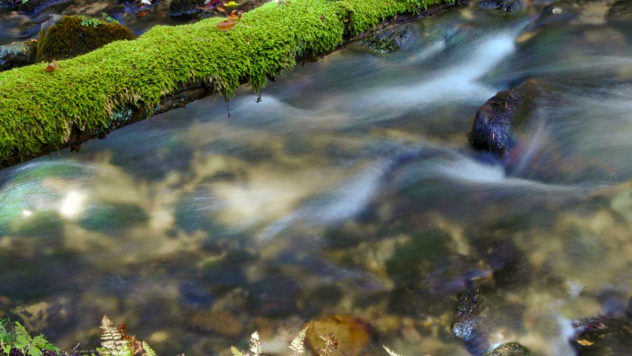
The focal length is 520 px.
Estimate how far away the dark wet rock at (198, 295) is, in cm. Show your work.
Edge pixels: (180, 285), (210, 303)
Real size ≈ 31.7 cm
Size in the image = sqrt((210 - 180)^2 + (303 - 285)^2) = 35 px
Distance = focal length * real size / size in the image = 520 * 31.7 / 35 = 471.0 cm
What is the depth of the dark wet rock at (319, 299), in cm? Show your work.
Edge pixels: (298, 309), (341, 292)
Real size ≈ 39.6 cm
Size in the image = sqrt((341 - 298)^2 + (309 - 292)^2) = 46 px
Distance = focal length * real size / size in the image = 520 * 39.6 / 46 = 447.7 cm
